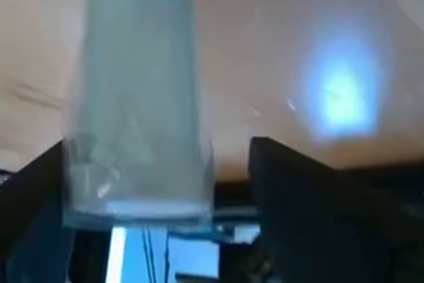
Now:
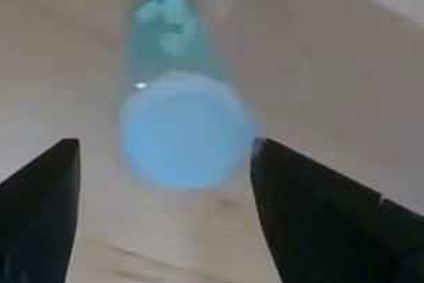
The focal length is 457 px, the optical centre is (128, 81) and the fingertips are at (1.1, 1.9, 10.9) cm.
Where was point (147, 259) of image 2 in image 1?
[47, 95]
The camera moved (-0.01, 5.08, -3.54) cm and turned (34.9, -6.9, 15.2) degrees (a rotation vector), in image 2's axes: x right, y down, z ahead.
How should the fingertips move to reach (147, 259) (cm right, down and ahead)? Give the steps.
Match in image 1: (47, 95)
Lens distortion: small
With the camera's turn undone = (47, 95) rotated by (-34.9, 6.9, -15.2) degrees = (143, 435)
Shift in y = 435 - 259 = 176 px
Pixels from centre = 435 - 81 = 354 px
Depth = (focal length × move down - pixels from centre × move ahead) / shift = (457 × 5.08 - 354 × (-3.54)) / 176 = (2321.56 - (-1253.16)) / 176 = 3574.72 / 176 = 20.3 cm
Right of the camera = (x - centre x) × depth / focal length = (147 - 128) × 20.3 / 457 = 0.8 cm
Down from the camera = (y - centre y) × depth / focal length = (259 - 81) × 20.3 / 457 = 7.9 cm
From the fingertips = (right, down, depth) - fingertips = (0.8, 7.9, 20.3) - (1.1, 1.9, 10.9) = (-0.3, 6.0, 9.4) cm
If I closed now, would that point be between the fingertips? no
